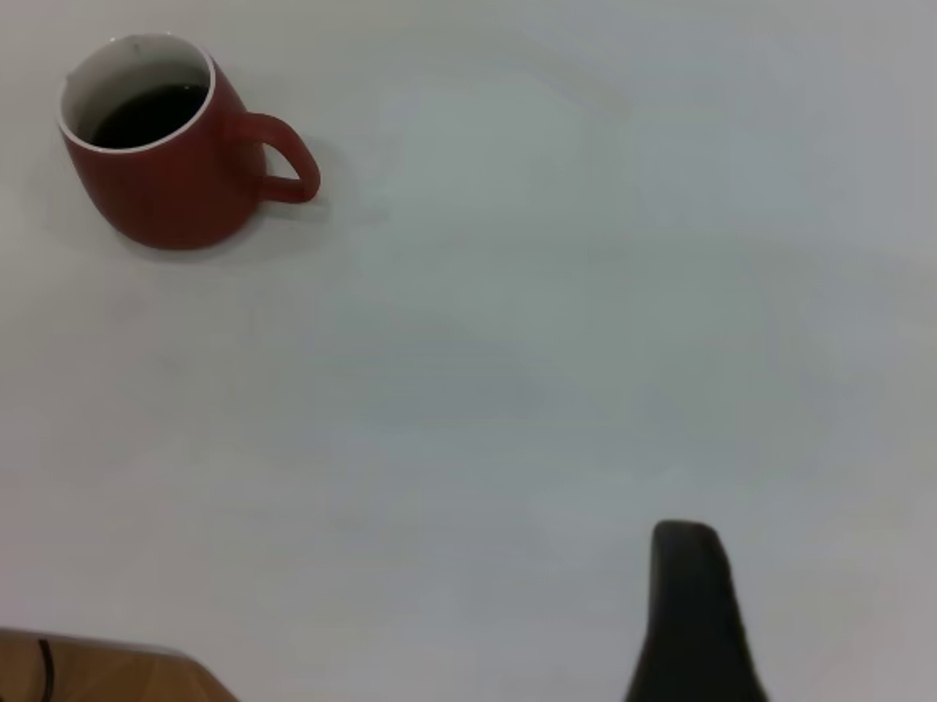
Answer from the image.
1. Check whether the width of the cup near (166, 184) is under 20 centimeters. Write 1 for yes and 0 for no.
1
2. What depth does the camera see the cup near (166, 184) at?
516 millimeters
